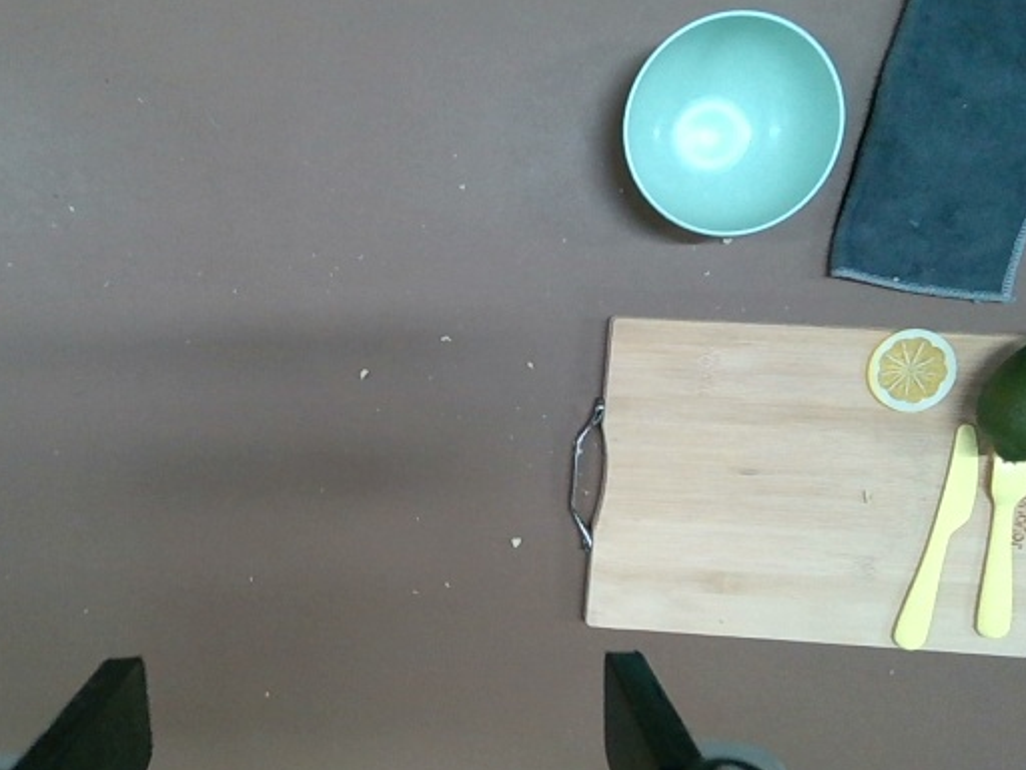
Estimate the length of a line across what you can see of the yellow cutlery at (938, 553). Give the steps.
Physical size ≈ 16.3 cm
Edges: (908, 649), (975, 437)
Apparent size = sqrt((975 - 908)^2 + (649 - 437)^2) = 222 px
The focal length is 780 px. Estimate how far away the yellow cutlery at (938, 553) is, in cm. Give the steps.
Distance = focal length * physical size / apparent size = 780 * 16.3 / 222 = 57.3 cm
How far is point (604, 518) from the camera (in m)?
0.567
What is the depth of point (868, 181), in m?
0.515
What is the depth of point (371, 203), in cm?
54.7
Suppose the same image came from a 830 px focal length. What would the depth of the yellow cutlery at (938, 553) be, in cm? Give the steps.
Distance = focal length * physical size / apparent size = 830 * 16.3 / 222 = 60.9 cm
